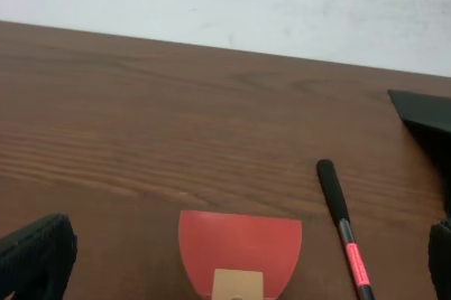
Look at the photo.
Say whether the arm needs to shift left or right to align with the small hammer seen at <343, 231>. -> Right.
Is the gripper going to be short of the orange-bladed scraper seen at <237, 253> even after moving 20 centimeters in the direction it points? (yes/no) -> No.
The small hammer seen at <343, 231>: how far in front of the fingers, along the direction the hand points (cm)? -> 15.5 centimeters.
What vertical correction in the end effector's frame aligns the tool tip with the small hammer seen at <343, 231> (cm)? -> Down by 15.2 centimeters.
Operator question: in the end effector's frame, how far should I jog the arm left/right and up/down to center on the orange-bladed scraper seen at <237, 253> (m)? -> Left by 0.012 meters; down by 0.141 meters.
